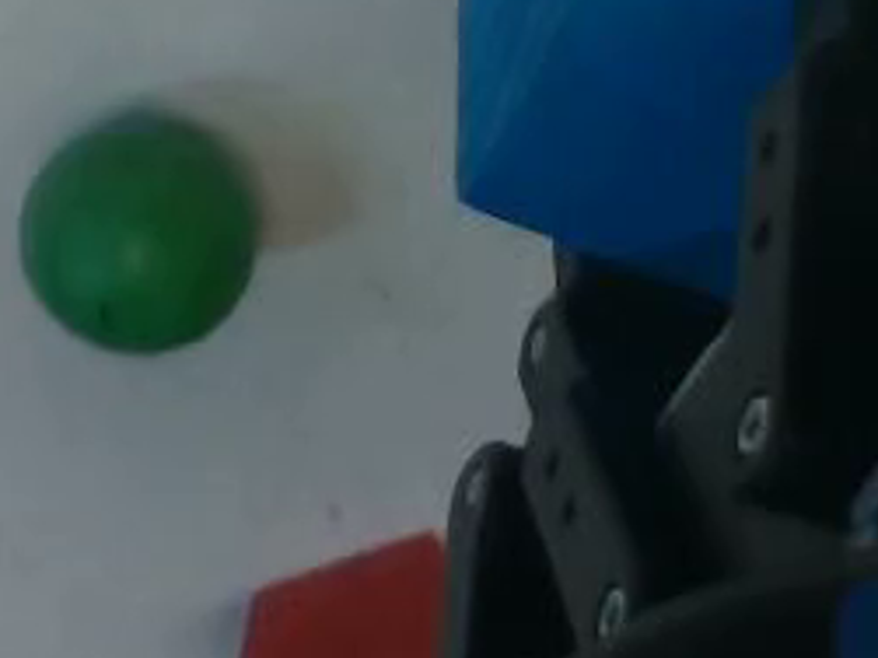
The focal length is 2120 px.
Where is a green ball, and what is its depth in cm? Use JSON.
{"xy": [141, 229], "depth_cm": 37.2}
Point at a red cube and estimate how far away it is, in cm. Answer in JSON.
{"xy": [341, 642], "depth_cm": 46.6}
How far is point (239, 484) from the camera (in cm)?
46.8
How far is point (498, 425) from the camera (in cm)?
45.1
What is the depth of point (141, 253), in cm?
37.2
